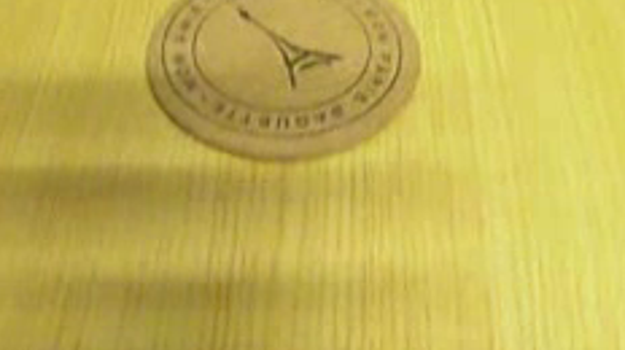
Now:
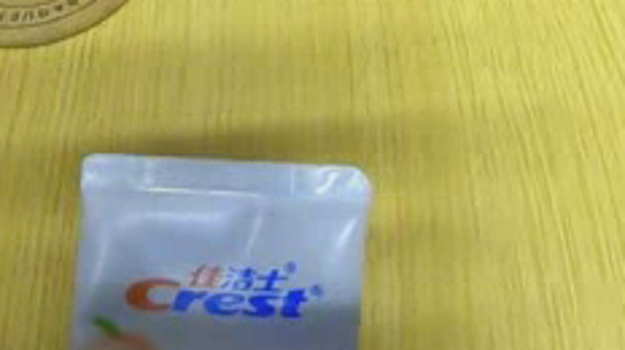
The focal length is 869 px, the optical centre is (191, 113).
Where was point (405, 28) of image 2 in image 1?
out of view
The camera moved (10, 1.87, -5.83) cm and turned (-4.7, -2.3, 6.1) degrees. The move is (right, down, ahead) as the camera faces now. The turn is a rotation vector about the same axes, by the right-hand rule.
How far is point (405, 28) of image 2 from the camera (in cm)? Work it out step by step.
Same point in image 1: out of view, so can't triangulate
Depth ≈ 29.8 cm
